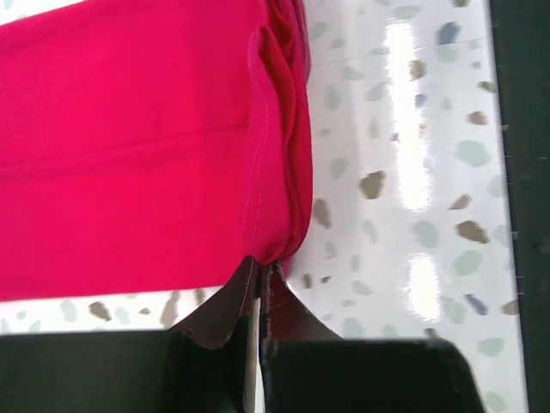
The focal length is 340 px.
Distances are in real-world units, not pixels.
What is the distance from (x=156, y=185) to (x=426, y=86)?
0.20m

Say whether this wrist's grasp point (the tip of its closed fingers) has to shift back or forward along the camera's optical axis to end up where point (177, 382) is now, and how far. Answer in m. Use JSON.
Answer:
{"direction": "back", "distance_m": 0.112}

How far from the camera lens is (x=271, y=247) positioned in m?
0.15

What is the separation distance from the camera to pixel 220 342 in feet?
0.20

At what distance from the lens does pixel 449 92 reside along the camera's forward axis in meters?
0.21

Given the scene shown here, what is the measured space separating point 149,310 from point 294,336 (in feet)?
0.70

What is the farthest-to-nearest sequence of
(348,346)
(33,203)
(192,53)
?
(33,203), (192,53), (348,346)

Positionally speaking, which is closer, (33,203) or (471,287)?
(471,287)

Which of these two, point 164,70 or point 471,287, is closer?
point 471,287

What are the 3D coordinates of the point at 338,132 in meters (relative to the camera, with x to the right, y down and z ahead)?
(0.039, -0.052, 0.226)

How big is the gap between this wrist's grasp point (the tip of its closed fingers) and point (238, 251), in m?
0.09

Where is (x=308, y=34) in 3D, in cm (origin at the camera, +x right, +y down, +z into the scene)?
(1.9, -12.0, 22.8)

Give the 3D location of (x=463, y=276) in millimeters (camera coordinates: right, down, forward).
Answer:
(117, 43, 211)

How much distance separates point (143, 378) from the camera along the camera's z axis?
0.101ft

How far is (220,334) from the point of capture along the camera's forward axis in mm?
71

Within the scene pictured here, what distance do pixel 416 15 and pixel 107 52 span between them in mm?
223

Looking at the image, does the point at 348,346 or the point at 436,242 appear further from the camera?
the point at 436,242

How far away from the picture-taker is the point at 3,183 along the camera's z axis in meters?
0.27

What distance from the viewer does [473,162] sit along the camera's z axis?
21.0 centimetres

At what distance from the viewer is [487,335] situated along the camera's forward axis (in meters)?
0.21

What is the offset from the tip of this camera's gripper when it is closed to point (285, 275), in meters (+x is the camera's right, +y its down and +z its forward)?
(0.012, 0.022, 0.084)

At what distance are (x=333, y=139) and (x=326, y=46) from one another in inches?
2.51

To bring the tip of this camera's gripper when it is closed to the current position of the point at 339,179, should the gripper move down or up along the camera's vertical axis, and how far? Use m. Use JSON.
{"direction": "up", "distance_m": 0.044}

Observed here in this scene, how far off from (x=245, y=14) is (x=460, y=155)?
0.571 feet

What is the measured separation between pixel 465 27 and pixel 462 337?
0.647 ft

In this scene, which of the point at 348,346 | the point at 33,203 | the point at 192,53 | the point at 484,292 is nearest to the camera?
the point at 348,346

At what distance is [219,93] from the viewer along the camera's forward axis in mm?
237
